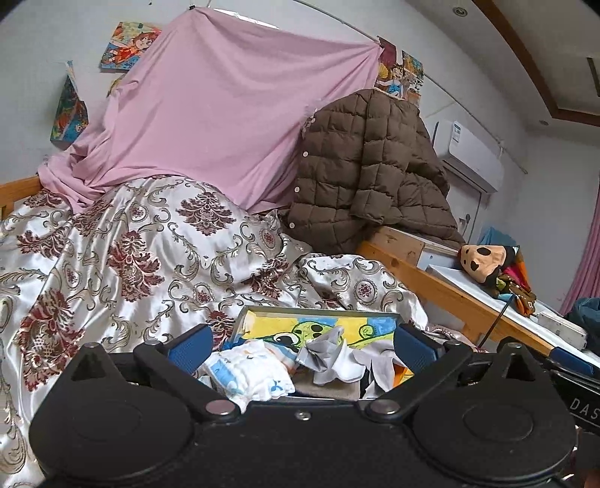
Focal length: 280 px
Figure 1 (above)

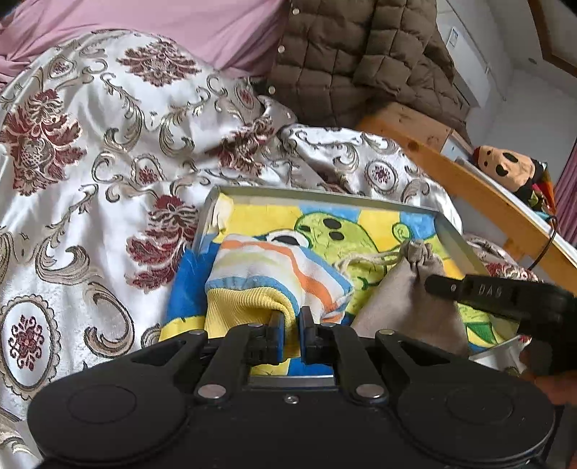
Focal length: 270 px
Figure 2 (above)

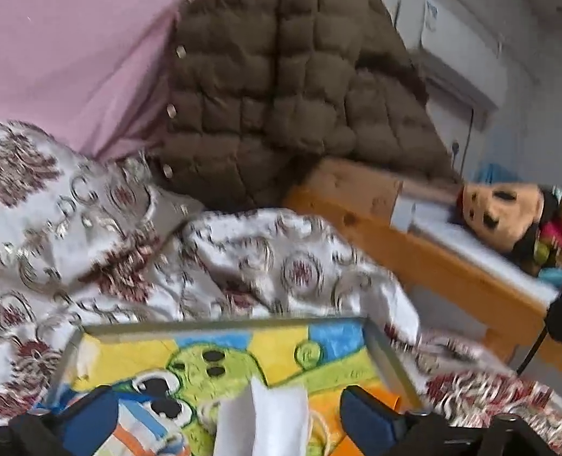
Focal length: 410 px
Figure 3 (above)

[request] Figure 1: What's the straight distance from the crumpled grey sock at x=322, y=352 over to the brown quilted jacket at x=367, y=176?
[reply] 64.5 cm
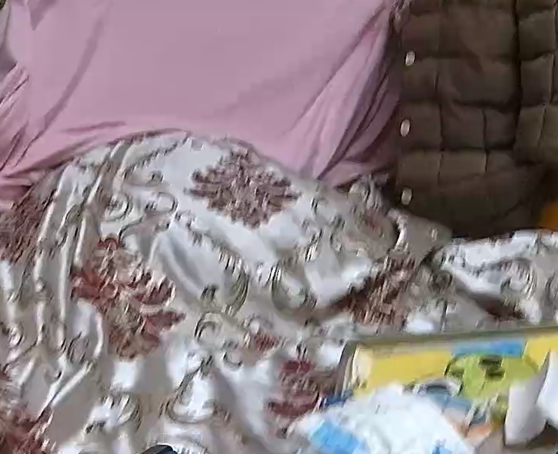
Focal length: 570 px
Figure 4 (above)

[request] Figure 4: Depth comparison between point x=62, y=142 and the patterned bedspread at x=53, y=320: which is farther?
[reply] point x=62, y=142
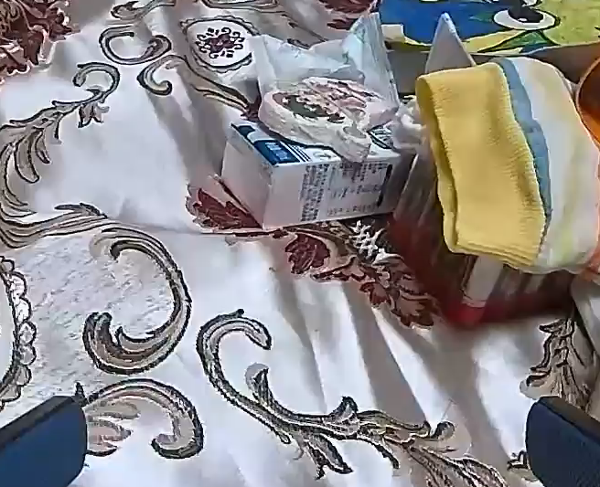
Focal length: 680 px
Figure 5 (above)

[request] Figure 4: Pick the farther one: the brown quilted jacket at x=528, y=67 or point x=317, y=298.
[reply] the brown quilted jacket at x=528, y=67
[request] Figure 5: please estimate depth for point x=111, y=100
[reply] 38.8 cm
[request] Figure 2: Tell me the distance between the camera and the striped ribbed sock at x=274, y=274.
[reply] 15.9 cm
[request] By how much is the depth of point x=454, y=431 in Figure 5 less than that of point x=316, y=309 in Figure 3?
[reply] 32.5 cm
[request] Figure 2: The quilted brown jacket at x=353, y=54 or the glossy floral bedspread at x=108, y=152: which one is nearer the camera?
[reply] the glossy floral bedspread
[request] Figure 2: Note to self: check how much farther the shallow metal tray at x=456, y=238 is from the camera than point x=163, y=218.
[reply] 6.2 cm
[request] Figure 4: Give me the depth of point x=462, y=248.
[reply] 92.6 cm
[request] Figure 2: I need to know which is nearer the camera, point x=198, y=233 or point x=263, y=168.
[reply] point x=198, y=233
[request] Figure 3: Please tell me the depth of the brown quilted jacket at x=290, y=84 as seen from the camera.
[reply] 73.5 cm
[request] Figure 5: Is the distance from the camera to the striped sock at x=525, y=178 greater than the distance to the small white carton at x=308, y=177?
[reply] no
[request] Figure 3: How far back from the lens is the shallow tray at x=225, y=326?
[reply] 47.2 cm
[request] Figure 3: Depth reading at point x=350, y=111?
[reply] 79.7 cm
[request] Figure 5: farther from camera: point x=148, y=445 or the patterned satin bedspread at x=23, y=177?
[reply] the patterned satin bedspread at x=23, y=177
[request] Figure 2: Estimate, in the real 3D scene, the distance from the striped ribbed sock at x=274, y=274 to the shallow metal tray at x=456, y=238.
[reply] 33.4 cm
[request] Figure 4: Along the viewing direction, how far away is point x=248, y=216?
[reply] 83.7 cm
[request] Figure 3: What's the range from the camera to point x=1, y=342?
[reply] 39.2 cm
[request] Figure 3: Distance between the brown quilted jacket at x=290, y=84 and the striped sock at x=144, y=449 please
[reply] 65.9 cm
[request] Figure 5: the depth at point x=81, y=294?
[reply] 27.4 cm
